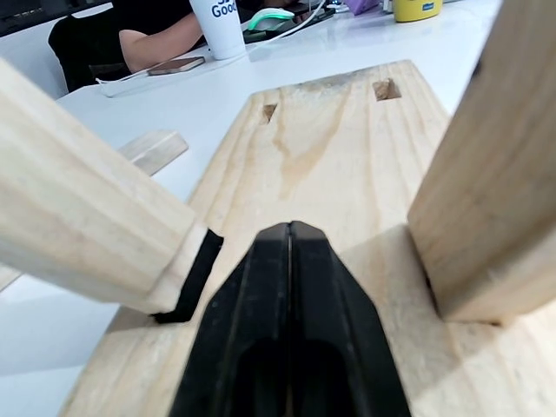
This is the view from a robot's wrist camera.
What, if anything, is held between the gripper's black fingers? Nothing; the fingers are closed together
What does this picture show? A closed black gripper points at a flat piece of pale wood with rectangular holes on a white table, with thick wooden pieces on either side and a person's arm, a cup and a phone in the background.
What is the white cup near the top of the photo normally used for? Holding a drink
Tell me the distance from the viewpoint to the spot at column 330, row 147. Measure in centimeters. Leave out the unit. 14.2
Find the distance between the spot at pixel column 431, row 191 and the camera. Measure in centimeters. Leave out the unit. 8.2
